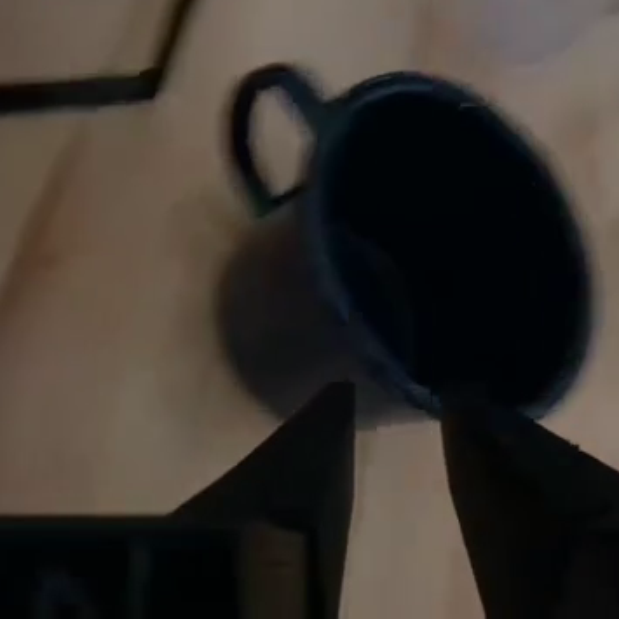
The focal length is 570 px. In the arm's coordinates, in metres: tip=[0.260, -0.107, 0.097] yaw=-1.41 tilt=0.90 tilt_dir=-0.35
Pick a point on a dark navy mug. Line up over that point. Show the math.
Dark navy mug: at (447, 236)
Where the gripper would land: (224, 468)
Offset right in the picture ≈ 0.061 m
Offset up in the picture ≈ 0.084 m
Picture right, in the arm's axes = (cos(yaw), sin(yaw)) = (cos(-1.41), sin(-1.41)) = (0.160, -0.987)
Picture up, in the arm's axes = (-sin(yaw), cos(yaw)) = (0.987, 0.160)
Move = offset right * picture right + offset up * picture up = 0.061 * (0.160, -0.987) + 0.084 * (0.987, 0.160) = (0.093, -0.047) m
Target = tip + move = (0.260, -0.107) + (0.093, -0.047) = (0.353, -0.154) m
Distance to move = sqrt(0.093^2 + (-0.047)^2) = 0.104 m
Lined up already (within 0.02 m)? 0.104 >= 0.02, so no
